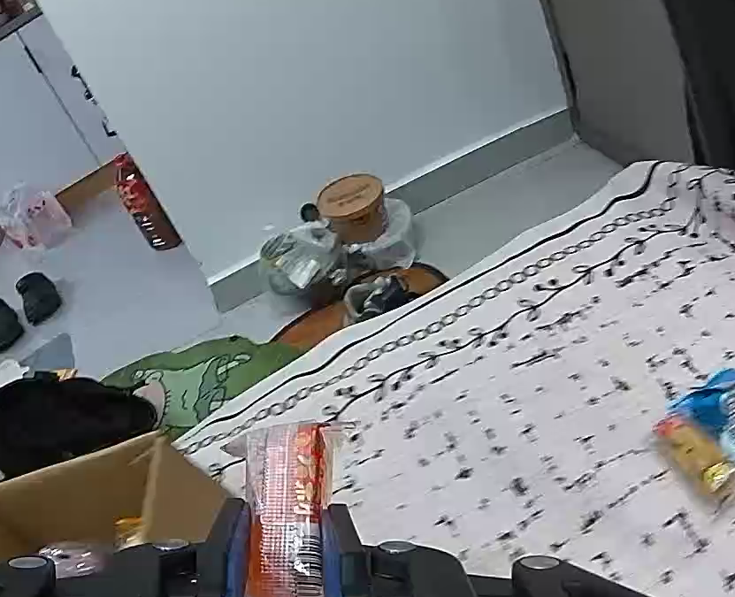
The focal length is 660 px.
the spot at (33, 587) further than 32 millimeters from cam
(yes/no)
yes
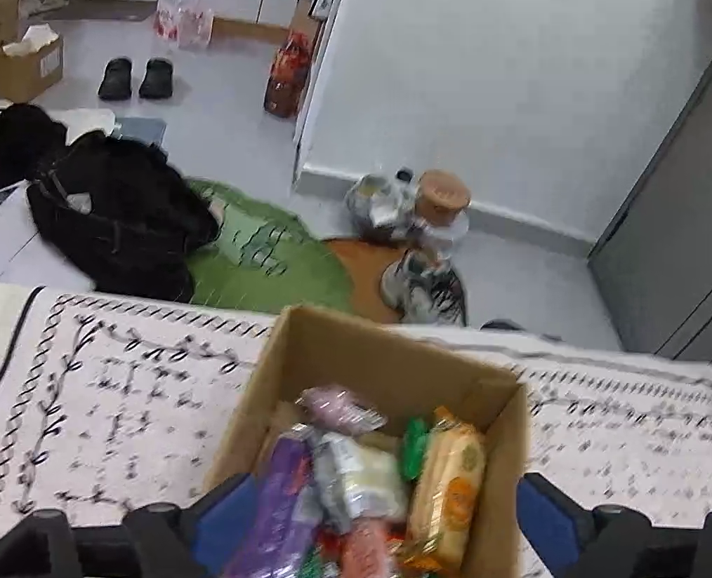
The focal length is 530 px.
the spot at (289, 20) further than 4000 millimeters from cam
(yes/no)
no
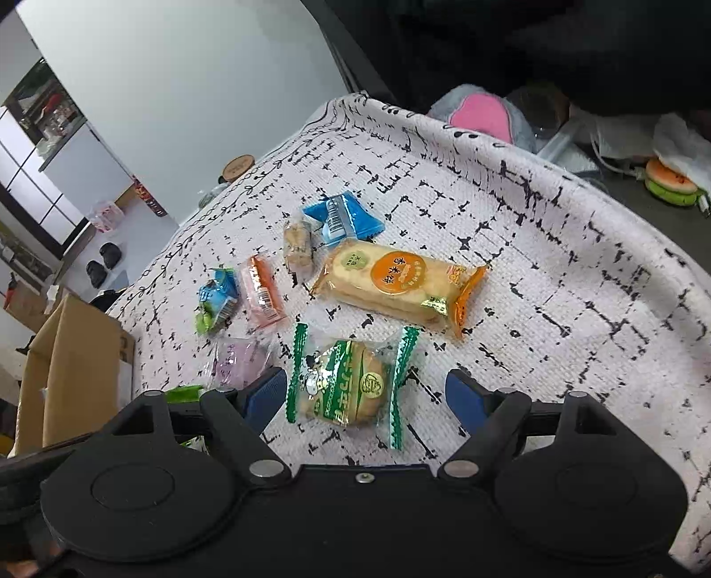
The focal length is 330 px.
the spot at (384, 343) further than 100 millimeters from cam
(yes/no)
yes
